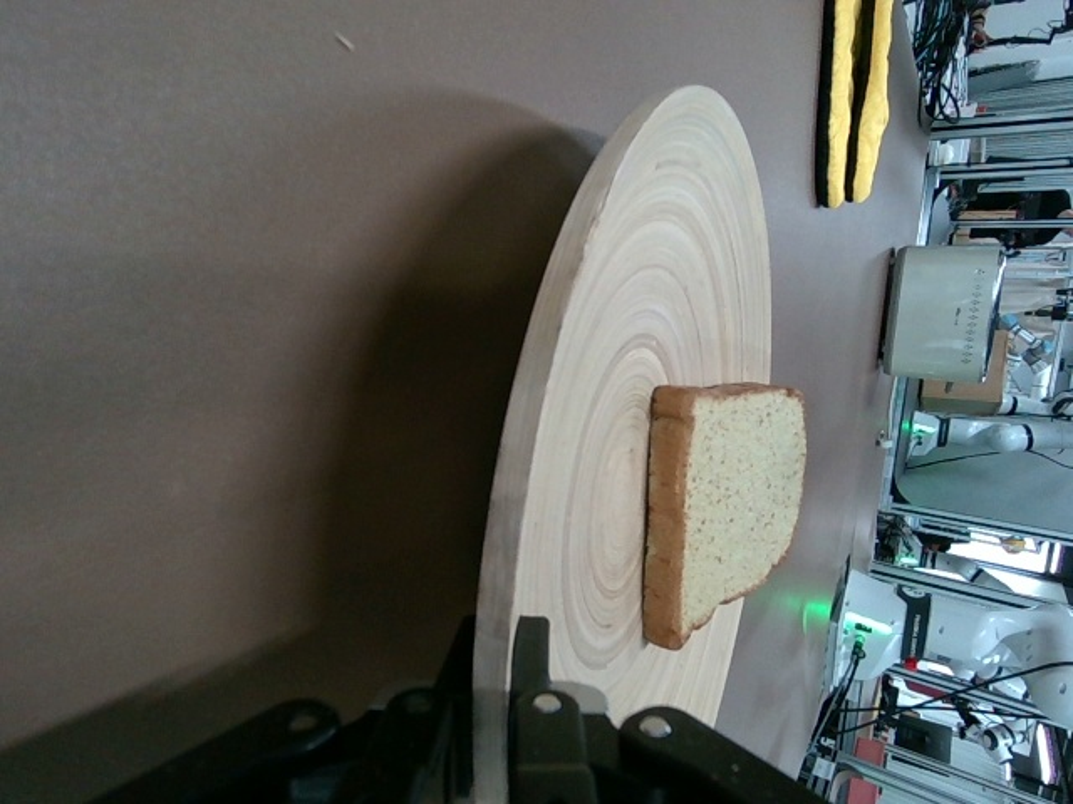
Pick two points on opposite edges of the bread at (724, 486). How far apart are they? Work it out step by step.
Real span ≈ 10.6 cm
Opposite edges: (720, 606), (729, 383)
Span in pixels = √((729 - 720)² + (606 - 383)²) = 223 px
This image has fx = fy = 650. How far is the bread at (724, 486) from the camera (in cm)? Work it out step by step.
Depth = focal length × real span / span in pixels = 650 × 10.6 / 223 = 30.9 cm
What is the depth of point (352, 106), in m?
0.144
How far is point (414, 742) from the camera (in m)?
0.105
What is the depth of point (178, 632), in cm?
12.5
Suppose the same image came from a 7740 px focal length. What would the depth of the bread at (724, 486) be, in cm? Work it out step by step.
Depth = focal length × real span / span in pixels = 7740 × 10.6 / 223 = 367.9 cm
